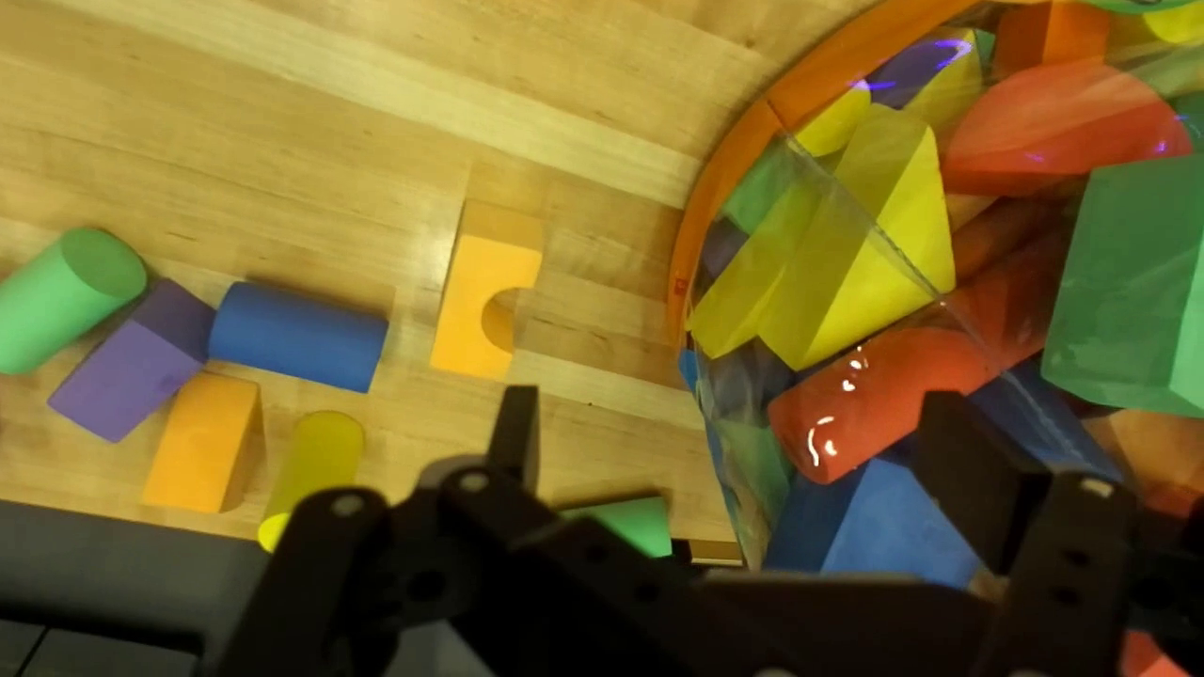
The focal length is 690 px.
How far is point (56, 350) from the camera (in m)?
0.320
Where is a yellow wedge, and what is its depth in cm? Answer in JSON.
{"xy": [880, 244], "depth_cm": 24.1}
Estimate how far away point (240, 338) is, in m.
0.314
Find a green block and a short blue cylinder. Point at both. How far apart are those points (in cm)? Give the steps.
Green block: at (1123, 281), depth ≈ 20.9 cm
Short blue cylinder: at (299, 336), depth ≈ 32.1 cm
Gap across the image ≈ 29.9 cm
Depth gap = 32.1 − 20.9 = 11.2 cm
Total distance = √(gap across the image² + depth gap²) = √(29.9² + 11.2²) = 31.9 cm
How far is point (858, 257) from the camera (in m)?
0.247
